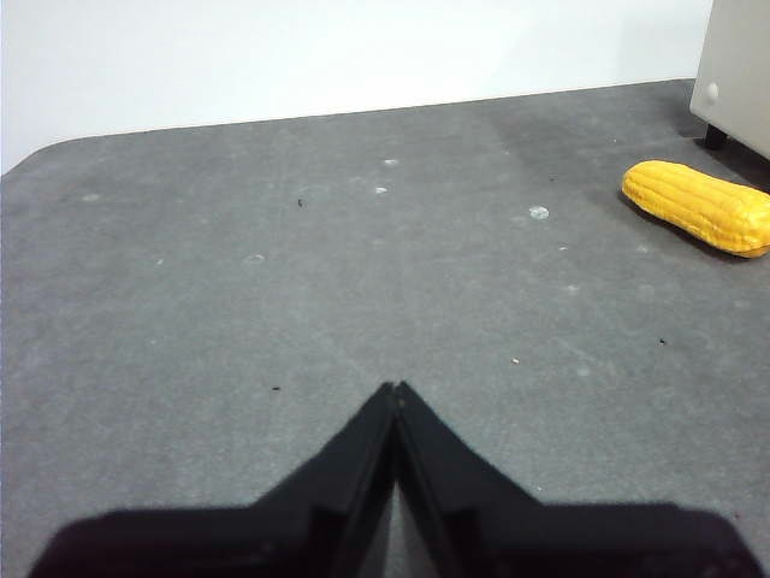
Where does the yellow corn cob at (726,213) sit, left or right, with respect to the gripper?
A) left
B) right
B)
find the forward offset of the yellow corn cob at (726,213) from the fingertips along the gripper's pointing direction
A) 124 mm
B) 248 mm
B)
